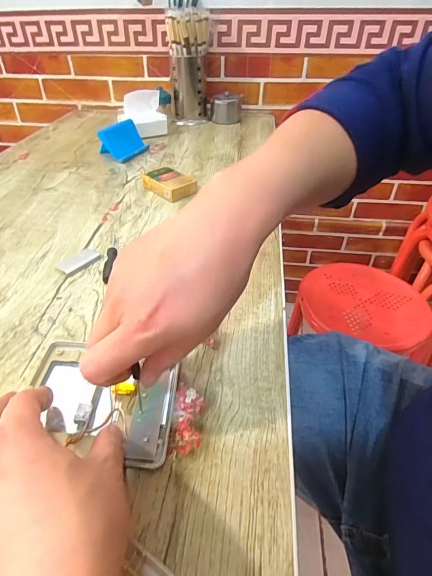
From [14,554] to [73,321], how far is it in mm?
241

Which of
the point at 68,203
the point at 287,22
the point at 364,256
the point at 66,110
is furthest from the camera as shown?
the point at 364,256

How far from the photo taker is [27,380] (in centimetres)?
32.7

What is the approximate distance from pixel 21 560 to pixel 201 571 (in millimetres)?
116

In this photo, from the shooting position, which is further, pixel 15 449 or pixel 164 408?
pixel 164 408

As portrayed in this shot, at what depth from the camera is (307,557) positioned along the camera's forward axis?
0.880 metres

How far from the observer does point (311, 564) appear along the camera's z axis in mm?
873

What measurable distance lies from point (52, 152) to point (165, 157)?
25.1cm

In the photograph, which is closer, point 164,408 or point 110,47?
point 164,408

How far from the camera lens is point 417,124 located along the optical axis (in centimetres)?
30.1

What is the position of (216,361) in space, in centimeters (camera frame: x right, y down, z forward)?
(-0.1, 6.6, 34.4)

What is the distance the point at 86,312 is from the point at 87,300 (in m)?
0.020

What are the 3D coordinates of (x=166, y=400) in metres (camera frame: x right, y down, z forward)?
(-0.041, 0.090, 0.304)

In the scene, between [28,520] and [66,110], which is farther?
[66,110]

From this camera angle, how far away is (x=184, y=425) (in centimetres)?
29.8

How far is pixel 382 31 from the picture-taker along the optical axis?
0.854 meters

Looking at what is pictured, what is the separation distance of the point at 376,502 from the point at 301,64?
0.967 meters

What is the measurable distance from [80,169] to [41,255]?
287mm

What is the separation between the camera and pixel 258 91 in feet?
3.183

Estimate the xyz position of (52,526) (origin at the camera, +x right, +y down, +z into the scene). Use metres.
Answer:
(-0.073, 0.104, 0.168)

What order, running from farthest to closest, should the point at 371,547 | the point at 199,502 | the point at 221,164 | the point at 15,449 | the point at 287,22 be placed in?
the point at 287,22
the point at 221,164
the point at 371,547
the point at 199,502
the point at 15,449

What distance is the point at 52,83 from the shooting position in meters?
0.979

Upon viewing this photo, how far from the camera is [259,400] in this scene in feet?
1.038
